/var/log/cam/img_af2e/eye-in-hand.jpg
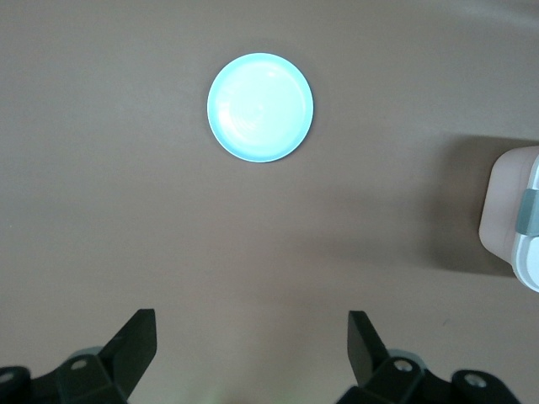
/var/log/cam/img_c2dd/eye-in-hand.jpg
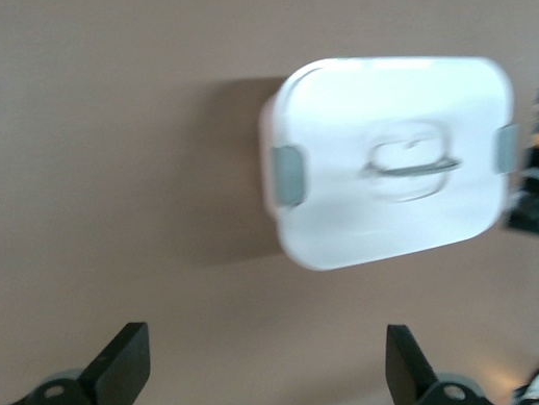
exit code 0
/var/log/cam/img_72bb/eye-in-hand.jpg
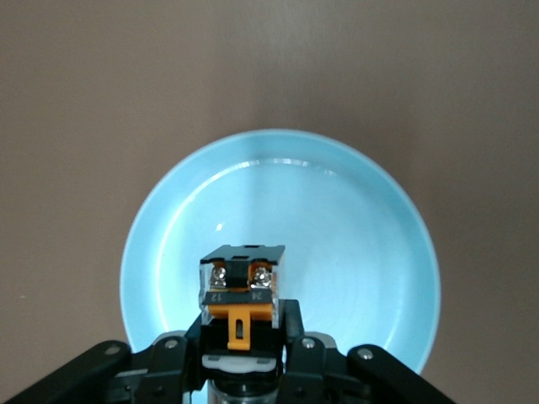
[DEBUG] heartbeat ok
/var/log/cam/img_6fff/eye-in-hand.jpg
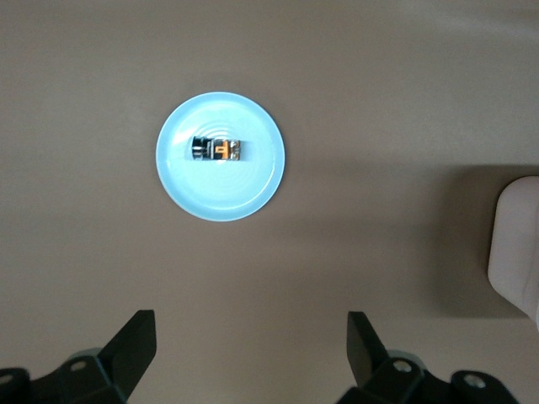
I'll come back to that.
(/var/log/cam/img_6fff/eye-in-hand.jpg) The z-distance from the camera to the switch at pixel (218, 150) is 0.45 m.
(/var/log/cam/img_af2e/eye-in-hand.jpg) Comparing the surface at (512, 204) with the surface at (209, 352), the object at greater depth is the surface at (209, 352).
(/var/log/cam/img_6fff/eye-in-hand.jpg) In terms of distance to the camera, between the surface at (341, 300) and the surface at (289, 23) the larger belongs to the surface at (341, 300).
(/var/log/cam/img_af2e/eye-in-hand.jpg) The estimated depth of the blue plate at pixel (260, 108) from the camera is 0.58 m.
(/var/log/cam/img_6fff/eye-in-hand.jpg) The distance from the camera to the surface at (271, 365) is 0.55 m.
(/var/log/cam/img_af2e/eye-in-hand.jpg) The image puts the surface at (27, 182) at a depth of 0.62 m.
